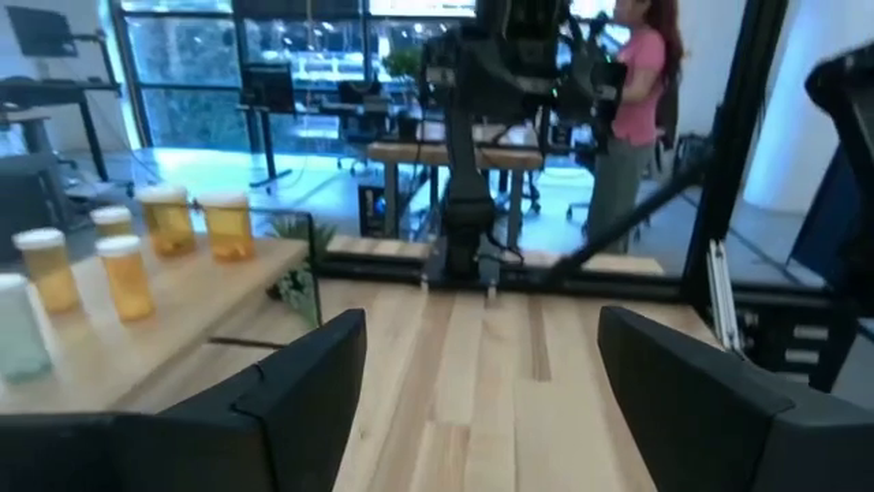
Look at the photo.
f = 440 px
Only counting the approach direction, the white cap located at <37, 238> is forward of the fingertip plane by 21.2 cm.
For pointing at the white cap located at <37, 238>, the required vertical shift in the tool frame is down.
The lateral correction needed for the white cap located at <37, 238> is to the left.
